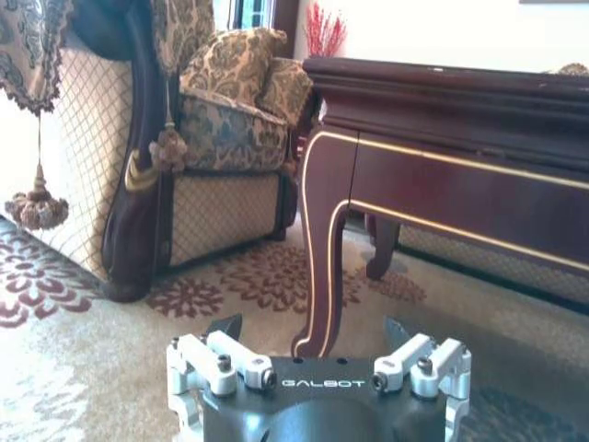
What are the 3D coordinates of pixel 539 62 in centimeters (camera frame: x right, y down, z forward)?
(163.5, -82.2, 202.3)

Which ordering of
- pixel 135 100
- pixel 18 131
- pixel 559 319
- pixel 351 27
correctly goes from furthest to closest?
pixel 351 27, pixel 559 319, pixel 18 131, pixel 135 100

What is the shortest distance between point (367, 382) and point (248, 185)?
105.7 cm

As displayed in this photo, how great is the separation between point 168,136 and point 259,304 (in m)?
0.434

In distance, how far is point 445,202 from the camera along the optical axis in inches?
20.82

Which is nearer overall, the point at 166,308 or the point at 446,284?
the point at 166,308

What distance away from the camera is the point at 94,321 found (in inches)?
26.93

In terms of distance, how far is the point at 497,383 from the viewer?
0.773 m

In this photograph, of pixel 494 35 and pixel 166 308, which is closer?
pixel 166 308

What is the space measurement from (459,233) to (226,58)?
1147 millimetres

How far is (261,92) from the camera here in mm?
1334

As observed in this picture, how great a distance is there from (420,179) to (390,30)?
7.269 feet

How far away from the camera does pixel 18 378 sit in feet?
1.688

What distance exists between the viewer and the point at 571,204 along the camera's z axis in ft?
1.497

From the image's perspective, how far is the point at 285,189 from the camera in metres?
1.403

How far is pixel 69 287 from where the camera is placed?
0.780 metres

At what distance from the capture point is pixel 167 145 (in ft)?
2.380

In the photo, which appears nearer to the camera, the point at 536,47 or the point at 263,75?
the point at 263,75

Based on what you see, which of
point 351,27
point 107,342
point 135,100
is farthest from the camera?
point 351,27

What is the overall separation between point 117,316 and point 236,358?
72.2 centimetres

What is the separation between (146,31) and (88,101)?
8.14 inches

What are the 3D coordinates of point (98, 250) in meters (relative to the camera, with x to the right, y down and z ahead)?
(-0.481, 0.049, 0.710)

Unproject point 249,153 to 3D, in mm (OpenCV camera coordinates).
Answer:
(-170, -182, 1032)
